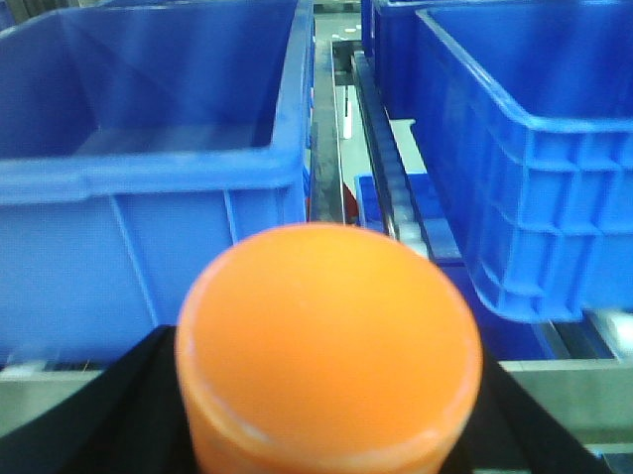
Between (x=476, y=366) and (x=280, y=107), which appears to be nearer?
(x=476, y=366)

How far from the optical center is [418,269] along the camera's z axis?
0.088 meters

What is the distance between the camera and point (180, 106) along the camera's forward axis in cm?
67.8

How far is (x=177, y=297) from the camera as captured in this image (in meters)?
0.321

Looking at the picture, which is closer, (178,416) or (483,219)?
(178,416)

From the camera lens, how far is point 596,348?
15.40 inches

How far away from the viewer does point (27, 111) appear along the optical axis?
0.534 metres

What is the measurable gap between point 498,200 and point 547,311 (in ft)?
0.297

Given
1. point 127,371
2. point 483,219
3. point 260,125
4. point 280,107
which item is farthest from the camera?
point 260,125

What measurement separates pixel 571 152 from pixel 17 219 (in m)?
0.329

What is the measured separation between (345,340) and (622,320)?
1.277 ft

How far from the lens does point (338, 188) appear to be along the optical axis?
52.2cm

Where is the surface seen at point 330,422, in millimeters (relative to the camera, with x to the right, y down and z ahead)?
(2, 24, 66)

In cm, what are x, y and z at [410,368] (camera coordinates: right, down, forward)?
(1.4, 1.9, 7.3)

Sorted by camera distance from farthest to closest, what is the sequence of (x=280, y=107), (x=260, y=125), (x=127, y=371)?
(x=260, y=125) > (x=280, y=107) > (x=127, y=371)

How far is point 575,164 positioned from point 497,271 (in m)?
0.102

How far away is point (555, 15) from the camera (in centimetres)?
62.7

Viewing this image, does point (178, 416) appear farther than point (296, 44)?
No

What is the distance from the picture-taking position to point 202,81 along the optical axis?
658 millimetres

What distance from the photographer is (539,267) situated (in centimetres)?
35.9

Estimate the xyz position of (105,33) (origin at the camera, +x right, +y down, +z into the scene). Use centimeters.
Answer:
(-27.2, -26.3, 61.9)

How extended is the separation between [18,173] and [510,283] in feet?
1.070

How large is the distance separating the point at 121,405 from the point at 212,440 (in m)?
0.019
